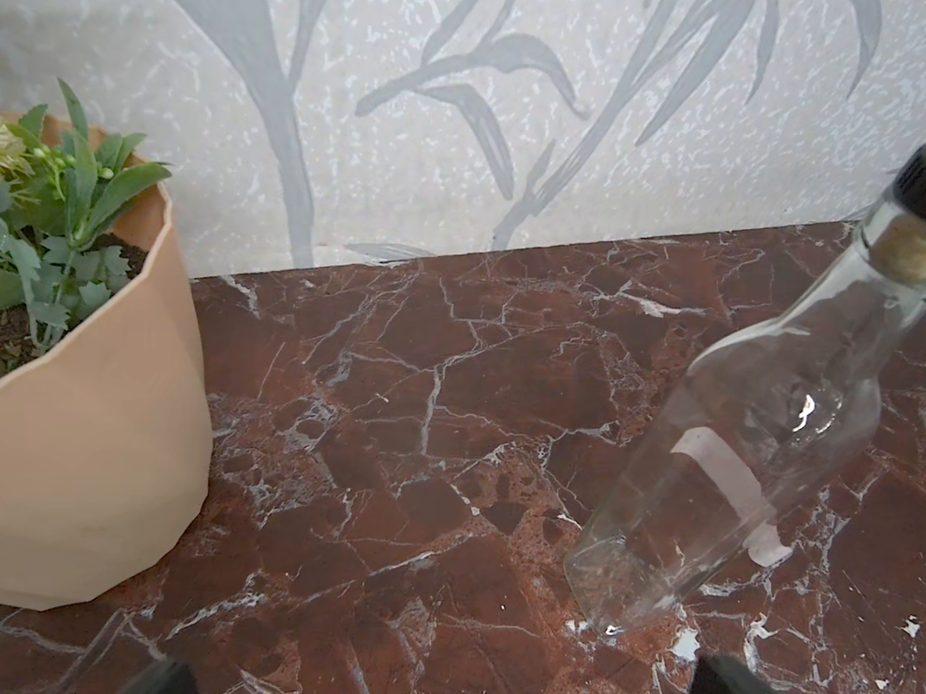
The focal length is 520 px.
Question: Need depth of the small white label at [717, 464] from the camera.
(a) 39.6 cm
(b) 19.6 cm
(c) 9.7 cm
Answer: b

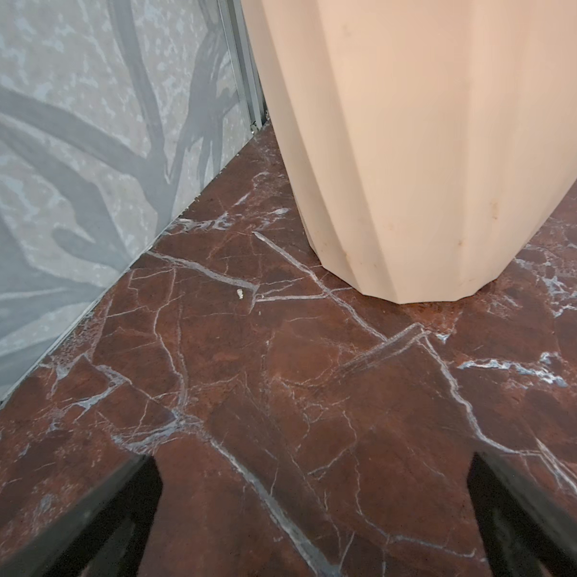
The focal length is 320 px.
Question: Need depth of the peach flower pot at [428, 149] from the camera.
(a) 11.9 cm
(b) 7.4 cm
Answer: a

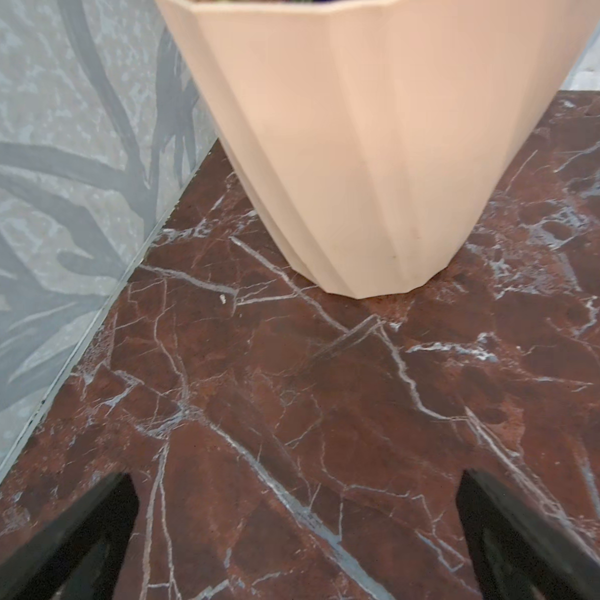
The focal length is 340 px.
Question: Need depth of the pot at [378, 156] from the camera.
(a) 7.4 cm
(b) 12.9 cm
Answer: b

